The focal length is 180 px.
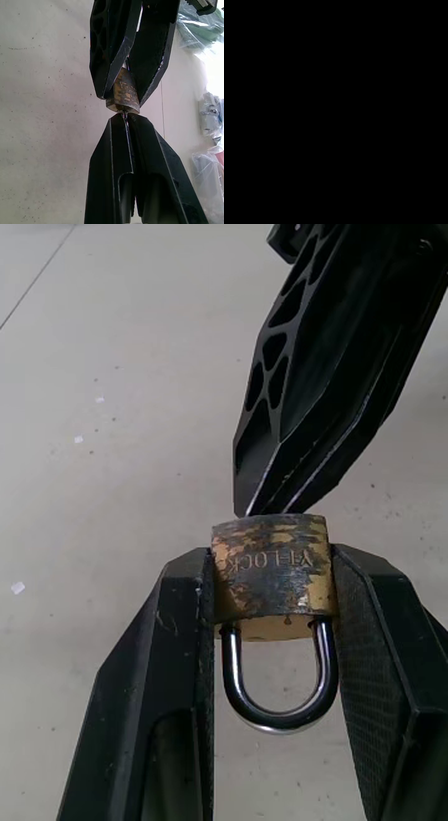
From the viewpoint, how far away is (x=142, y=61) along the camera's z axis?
4.39 inches

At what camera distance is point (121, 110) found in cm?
10.0

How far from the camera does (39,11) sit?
17.3 centimetres

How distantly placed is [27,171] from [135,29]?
4.79 inches

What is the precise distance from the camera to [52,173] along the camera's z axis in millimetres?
149

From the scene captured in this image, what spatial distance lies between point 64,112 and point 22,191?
0.247 ft

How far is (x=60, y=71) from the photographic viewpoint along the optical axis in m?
0.179

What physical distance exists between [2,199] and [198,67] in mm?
532

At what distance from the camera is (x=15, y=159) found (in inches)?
5.07

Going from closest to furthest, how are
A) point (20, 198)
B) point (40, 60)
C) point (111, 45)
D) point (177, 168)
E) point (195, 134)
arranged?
point (177, 168), point (111, 45), point (20, 198), point (40, 60), point (195, 134)

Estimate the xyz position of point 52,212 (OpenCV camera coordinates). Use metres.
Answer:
(-0.047, 0.080, 0.143)

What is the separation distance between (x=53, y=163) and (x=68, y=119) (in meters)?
0.043

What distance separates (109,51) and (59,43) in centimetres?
12.0

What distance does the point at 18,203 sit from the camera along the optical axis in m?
0.124

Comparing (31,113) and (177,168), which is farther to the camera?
(31,113)

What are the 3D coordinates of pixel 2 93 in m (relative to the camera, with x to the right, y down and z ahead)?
(-0.082, -0.014, 0.132)

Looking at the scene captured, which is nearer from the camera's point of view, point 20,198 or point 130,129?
point 130,129

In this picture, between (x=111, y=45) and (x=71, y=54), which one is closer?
(x=111, y=45)

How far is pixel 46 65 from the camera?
16.8 cm

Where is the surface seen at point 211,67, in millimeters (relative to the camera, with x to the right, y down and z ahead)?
(290, -130, 551)

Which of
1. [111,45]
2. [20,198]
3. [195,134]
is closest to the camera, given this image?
[111,45]

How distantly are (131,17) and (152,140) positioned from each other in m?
0.056

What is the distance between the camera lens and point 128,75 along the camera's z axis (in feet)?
0.359
